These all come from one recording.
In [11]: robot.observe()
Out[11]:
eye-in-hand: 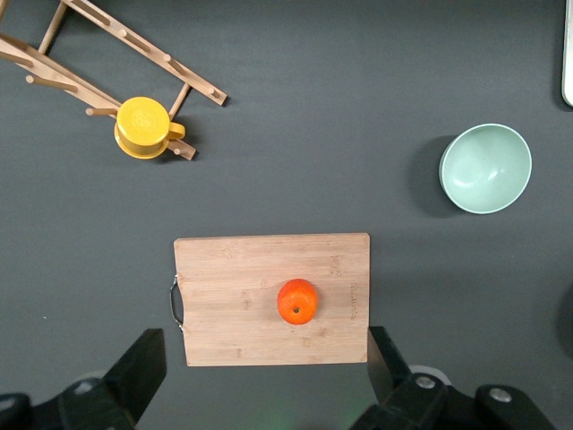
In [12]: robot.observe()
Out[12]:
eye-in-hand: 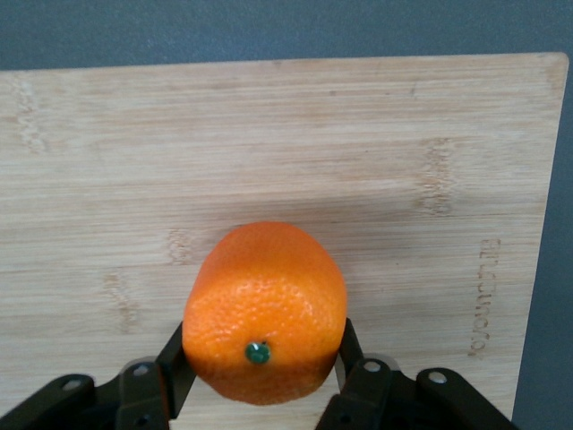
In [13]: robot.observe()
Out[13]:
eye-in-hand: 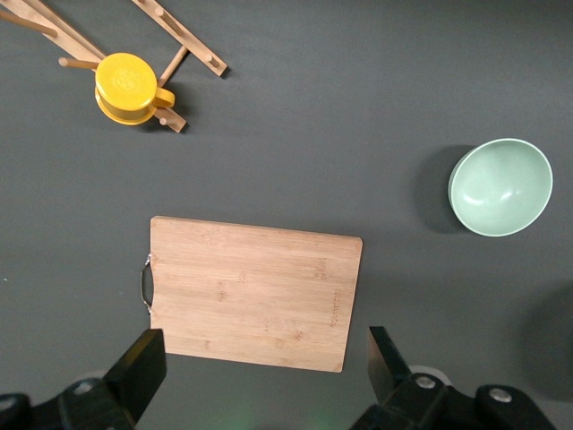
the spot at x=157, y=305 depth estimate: 57.6 cm
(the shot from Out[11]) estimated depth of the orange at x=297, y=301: 53.8 cm
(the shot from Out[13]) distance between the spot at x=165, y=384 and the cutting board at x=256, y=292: 25.2 cm
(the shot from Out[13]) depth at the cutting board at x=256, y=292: 56.3 cm
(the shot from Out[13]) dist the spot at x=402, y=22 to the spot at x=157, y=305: 57.0 cm
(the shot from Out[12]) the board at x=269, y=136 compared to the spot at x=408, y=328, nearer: the board at x=269, y=136
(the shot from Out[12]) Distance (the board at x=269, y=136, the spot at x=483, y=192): 10.5 cm
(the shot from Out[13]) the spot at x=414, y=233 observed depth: 54.3 cm
